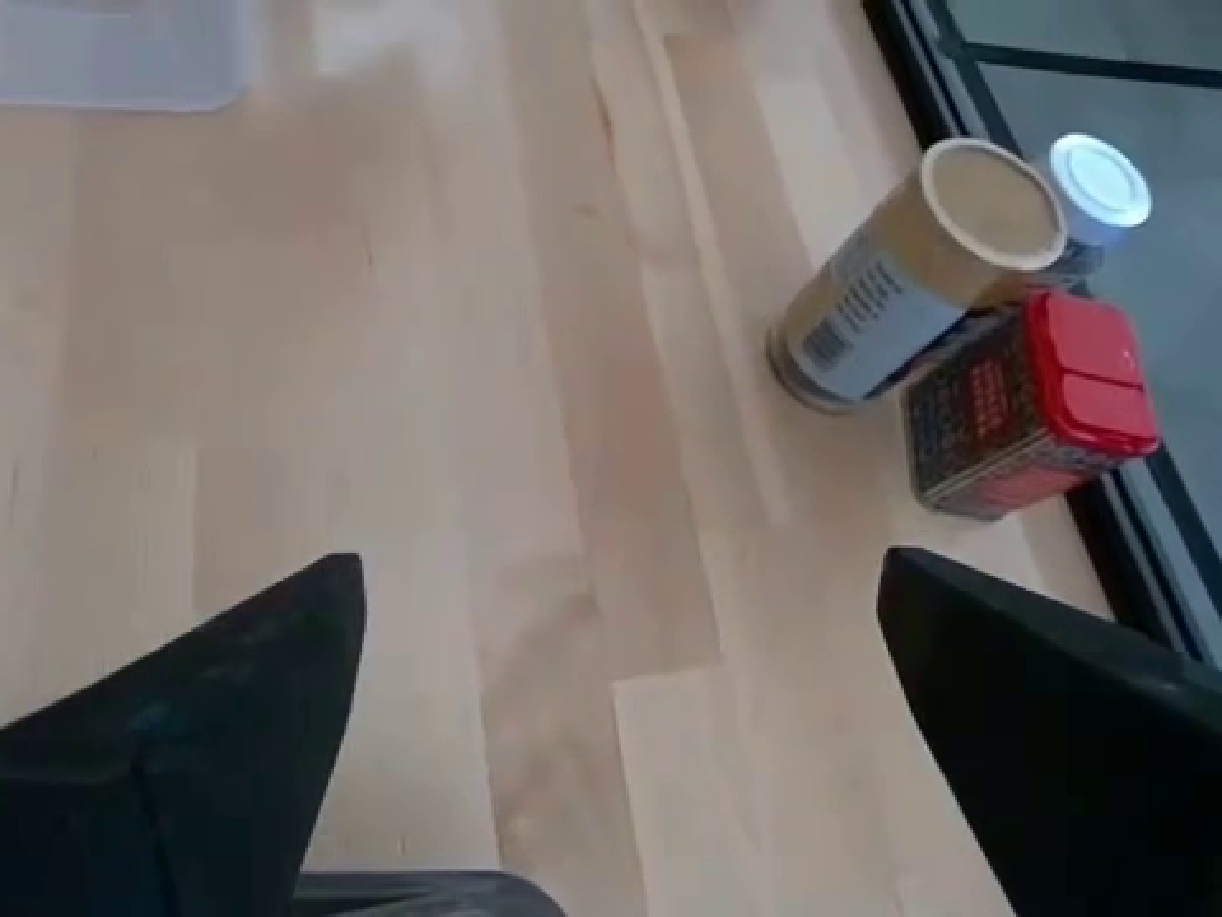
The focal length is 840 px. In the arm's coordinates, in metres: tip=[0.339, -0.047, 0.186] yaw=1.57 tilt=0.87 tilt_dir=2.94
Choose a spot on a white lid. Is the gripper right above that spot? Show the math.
White lid: at (1101, 182)
Spot straight below the gripper: (435, 781)
Error right in the image ≈ 0.230 m
Error up in the image ≈ 0.209 m
Image right, in the arm's axes = (cos(yaw), sin(yaw)) = (cos(1.57), sin(1.57)) = (0.001, 1.000)
Image up, in the arm's axes = (-sin(yaw), cos(yaw)) = (-1.000, 0.001)
Move = error right × image right + error up × image up = 0.230 × (0.001, 1.000) + 0.209 × (-1.000, 0.001) = (-0.209, 0.230) m
Target = tip + move = (0.339, -0.047) + (-0.209, 0.230) = (0.130, 0.183) m
Length of the move = √((-0.209)² + 0.230²) = 0.311 m
Lined up (within 0.02 m)? 0.311 ≥ 0.02, so no
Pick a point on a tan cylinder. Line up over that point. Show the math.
Tan cylinder: at (958, 233)
Spot straight below the gripper: (435, 781)
Error right in the image ≈ 0.152 m
Error up in the image ≈ 0.164 m
Image right, in the arm's axes = (cos(yaw), sin(yaw)) = (cos(1.57), sin(1.57)) = (0.001, 1.000)
Image up, in the arm's axes = (-sin(yaw), cos(yaw)) = (-1.000, 0.001)
Move = error right × image right + error up × image up = 0.152 × (0.001, 1.000) + 0.164 × (-1.000, 0.001) = (-0.164, 0.152) m
Target = tip + move = (0.339, -0.047) + (-0.164, 0.152) = (0.175, 0.105) m
Length of the move = √((-0.164)² + 0.152²) = 0.224 m
Lined up to begin with (within 0.02 m)? 0.224 ≥ 0.02, so no
